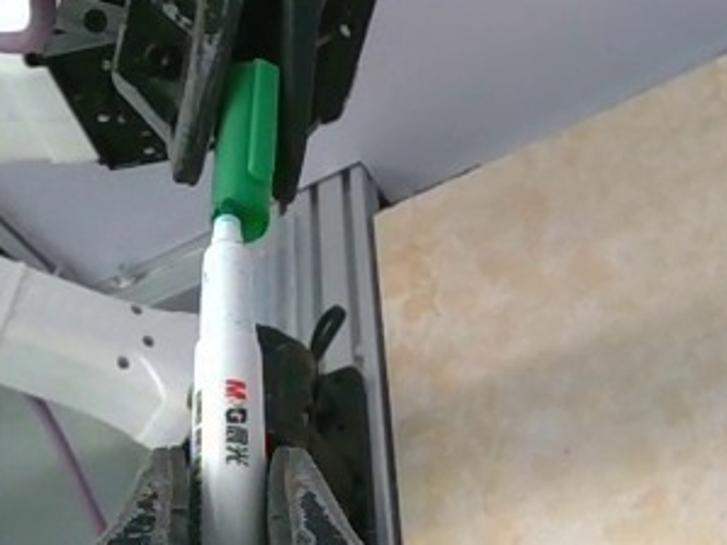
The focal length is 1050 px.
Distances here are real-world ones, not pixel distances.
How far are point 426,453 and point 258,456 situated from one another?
0.54 meters

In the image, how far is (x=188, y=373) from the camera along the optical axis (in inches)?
21.64

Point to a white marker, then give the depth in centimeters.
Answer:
(229, 390), 14.2 centimeters

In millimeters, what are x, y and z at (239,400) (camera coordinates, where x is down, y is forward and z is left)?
(17, 139, 17)

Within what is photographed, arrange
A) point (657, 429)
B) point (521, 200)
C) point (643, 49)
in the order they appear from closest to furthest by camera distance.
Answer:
point (657, 429), point (521, 200), point (643, 49)

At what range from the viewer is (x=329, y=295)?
0.78 metres

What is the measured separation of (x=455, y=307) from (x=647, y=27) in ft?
0.84

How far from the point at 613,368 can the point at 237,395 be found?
20.17 inches

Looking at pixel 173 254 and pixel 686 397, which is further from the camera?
pixel 173 254

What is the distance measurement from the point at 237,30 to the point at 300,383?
1.268 ft

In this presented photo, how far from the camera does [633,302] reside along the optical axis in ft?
2.13

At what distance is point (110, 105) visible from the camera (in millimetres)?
384

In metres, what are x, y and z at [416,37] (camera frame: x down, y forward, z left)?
(-0.171, 0.786, -0.037)

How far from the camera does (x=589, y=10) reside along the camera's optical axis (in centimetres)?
77.7

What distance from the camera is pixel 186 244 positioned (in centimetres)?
91.2

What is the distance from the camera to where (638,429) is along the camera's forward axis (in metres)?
0.59

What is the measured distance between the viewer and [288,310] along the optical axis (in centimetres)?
79.6

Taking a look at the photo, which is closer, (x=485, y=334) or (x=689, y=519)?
(x=689, y=519)
